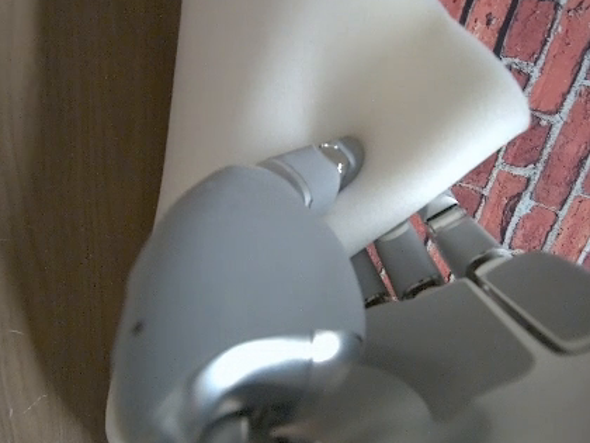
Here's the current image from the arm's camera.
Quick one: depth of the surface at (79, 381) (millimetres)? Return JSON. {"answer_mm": 316}
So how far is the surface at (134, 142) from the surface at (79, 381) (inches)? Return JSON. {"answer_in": 8.3}
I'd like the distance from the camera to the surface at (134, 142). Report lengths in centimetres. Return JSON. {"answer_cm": 29.9}
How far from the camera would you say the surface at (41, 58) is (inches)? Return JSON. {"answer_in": 8.5}
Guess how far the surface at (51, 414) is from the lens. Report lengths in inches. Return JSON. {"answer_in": 11.6}
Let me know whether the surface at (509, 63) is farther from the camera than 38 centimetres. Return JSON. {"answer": true}
